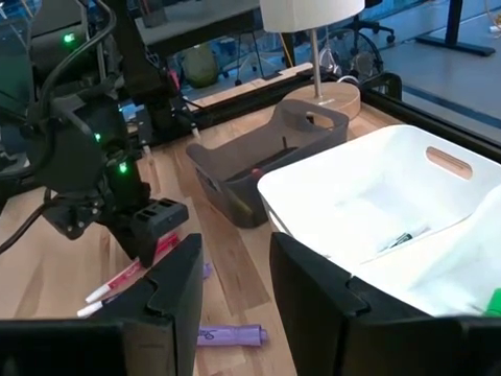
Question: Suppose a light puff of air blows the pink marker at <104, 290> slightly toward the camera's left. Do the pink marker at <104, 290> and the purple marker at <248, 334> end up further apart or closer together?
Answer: further apart

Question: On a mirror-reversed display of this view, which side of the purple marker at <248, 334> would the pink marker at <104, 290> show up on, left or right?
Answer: right

